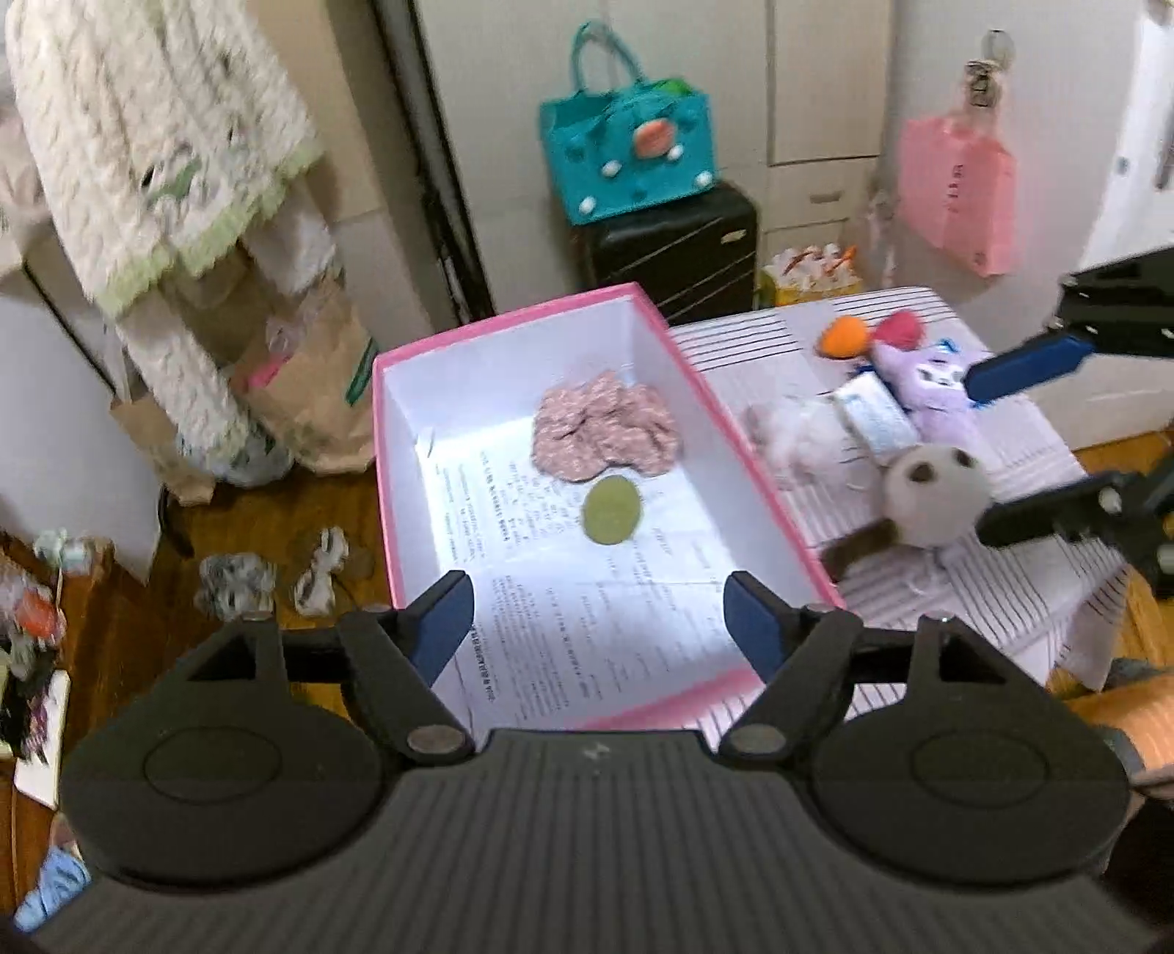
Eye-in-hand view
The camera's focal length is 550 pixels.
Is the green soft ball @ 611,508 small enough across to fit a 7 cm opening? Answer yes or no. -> yes
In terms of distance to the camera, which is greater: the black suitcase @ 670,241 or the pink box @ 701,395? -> the black suitcase
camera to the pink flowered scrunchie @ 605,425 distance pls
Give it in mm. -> ~411 mm
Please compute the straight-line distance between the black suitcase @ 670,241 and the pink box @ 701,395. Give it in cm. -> ~71.7 cm
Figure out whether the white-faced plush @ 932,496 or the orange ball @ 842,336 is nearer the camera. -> the white-faced plush
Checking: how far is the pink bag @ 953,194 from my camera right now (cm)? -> ~85.3 cm
